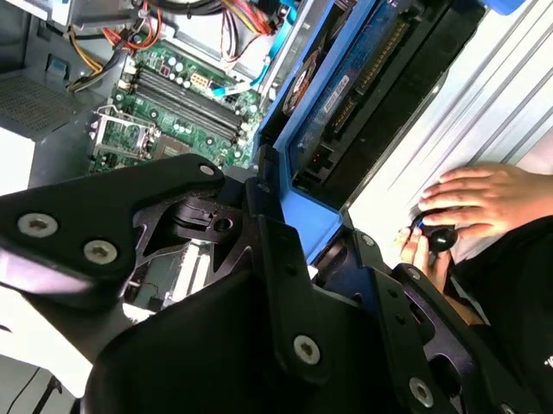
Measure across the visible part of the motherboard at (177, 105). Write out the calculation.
True size ≈ 19.0 cm
Edges: (98, 108), (258, 103)
Size in the image = √((258 − 98)² + (108 − 103)²) = 160 px
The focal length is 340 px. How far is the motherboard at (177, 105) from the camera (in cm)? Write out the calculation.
Depth = focal length × true size ÷ size in the image = 340 × 19.0 ÷ 160 = 40.4 cm
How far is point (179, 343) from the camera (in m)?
0.062
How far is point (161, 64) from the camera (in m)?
0.389
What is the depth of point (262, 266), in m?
0.083
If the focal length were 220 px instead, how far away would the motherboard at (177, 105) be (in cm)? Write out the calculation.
Depth = focal length × true size ÷ size in the image = 220 × 19.0 ÷ 160 = 26.1 cm
